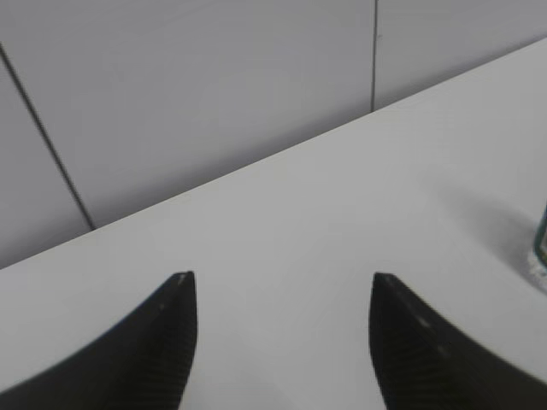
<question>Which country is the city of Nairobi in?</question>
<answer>Nairobi is in Kenya.</answer>
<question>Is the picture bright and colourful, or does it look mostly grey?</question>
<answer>Mostly grey</answer>
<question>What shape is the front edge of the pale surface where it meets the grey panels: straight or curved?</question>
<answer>Straight</answer>
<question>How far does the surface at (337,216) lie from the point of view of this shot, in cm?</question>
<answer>~41.4 centimetres.</answer>
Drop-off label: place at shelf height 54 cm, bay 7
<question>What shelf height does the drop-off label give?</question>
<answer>The label gives a shelf height of 54 cm.</answer>
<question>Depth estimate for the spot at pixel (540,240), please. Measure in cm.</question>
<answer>~32.4 centimetres.</answer>
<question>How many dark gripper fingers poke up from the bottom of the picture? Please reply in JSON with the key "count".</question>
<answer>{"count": 2}</answer>
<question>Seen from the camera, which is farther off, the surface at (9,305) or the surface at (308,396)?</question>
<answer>The surface at (9,305).</answer>
